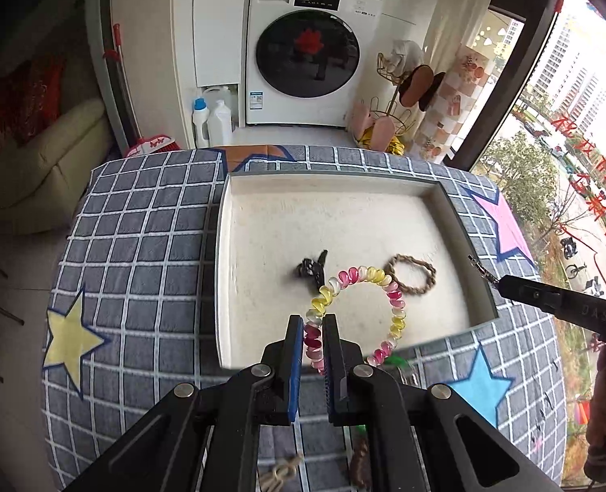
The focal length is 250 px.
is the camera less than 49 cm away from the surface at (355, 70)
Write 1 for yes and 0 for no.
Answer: 0
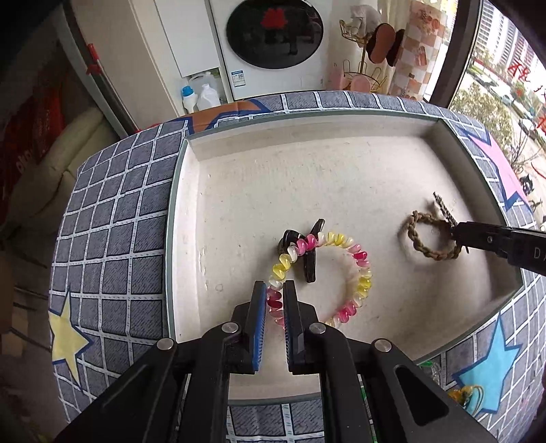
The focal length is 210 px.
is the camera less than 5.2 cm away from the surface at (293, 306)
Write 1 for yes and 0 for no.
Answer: 0
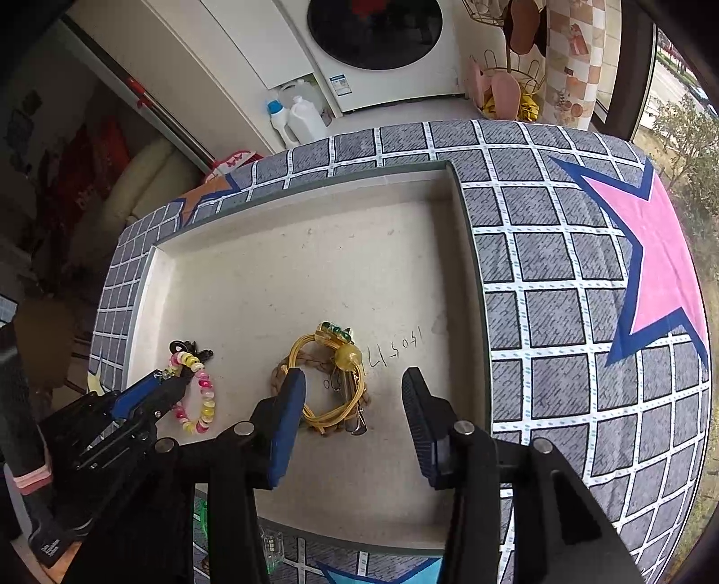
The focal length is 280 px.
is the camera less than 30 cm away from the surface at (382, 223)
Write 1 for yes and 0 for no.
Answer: 1
